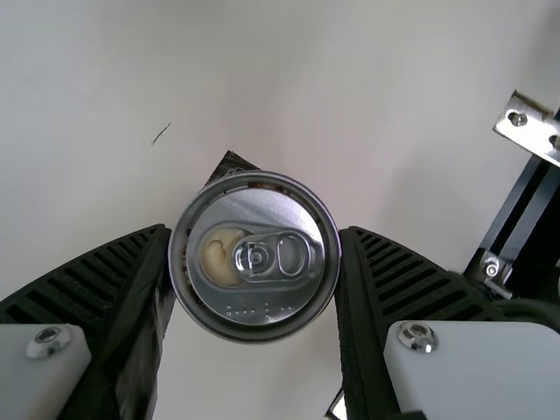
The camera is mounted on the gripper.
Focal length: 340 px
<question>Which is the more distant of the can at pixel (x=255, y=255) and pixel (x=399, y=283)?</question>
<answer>can at pixel (x=255, y=255)</answer>
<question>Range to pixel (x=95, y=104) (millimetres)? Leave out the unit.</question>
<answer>288</answer>
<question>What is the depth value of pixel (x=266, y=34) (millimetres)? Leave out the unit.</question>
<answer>288</answer>
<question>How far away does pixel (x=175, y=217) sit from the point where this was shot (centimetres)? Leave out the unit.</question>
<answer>28.6</answer>
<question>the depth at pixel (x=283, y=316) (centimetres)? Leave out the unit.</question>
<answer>10.9</answer>
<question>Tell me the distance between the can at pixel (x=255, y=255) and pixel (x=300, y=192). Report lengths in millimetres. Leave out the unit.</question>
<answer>26</answer>
